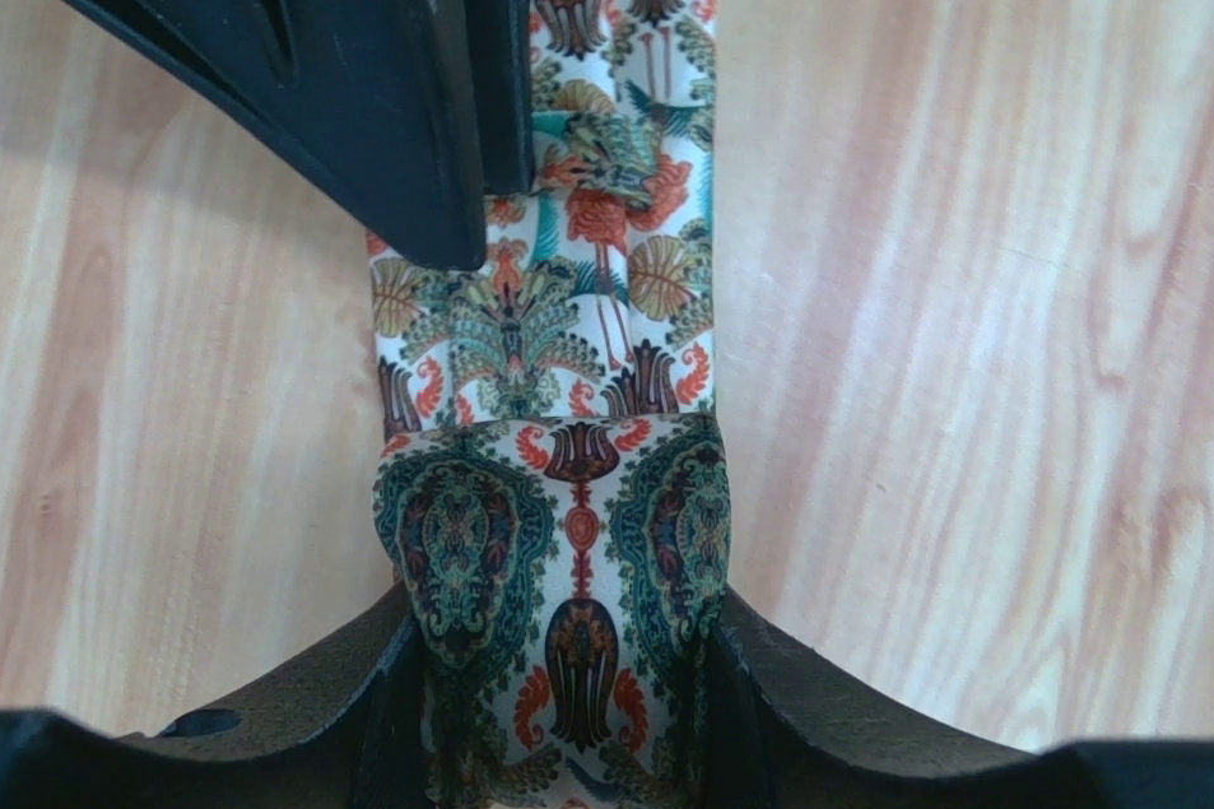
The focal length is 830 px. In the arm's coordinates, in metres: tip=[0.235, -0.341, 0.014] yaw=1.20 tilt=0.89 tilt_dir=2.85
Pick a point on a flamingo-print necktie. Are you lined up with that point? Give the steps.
Flamingo-print necktie: at (550, 494)
Going straight down, the gripper lands at: (566, 572)
Error right in the image: about 0.001 m
Error up in the image: about 0.016 m
Image right, in the arm's axes = (cos(yaw), sin(yaw)) = (cos(1.20), sin(1.20)) = (0.362, 0.932)
Image up, in the arm's axes = (-sin(yaw), cos(yaw)) = (-0.932, 0.362)
Move = error right * image right + error up * image up = 0.001 * (0.362, 0.932) + 0.016 * (-0.932, 0.362) = (-0.015, 0.007) m
Target = tip + move = (0.235, -0.341) + (-0.015, 0.007) = (0.220, -0.334) m
Distance to move = sqrt((-0.015)^2 + 0.007^2) = 0.017 m
Lined up (within 0.02 m)? 0.017 < 0.02, so yes
